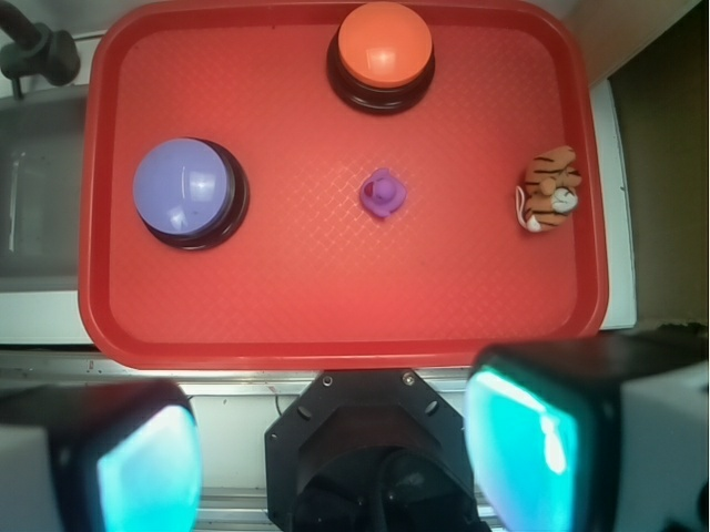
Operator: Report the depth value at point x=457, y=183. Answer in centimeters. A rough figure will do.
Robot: 29
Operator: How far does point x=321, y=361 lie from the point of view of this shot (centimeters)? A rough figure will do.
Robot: 27
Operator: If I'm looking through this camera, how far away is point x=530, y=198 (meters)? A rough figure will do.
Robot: 0.28
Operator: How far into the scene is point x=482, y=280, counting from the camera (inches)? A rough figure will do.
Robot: 11
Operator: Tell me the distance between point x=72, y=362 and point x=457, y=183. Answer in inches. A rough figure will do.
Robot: 14
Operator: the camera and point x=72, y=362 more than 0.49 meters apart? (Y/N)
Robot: N.
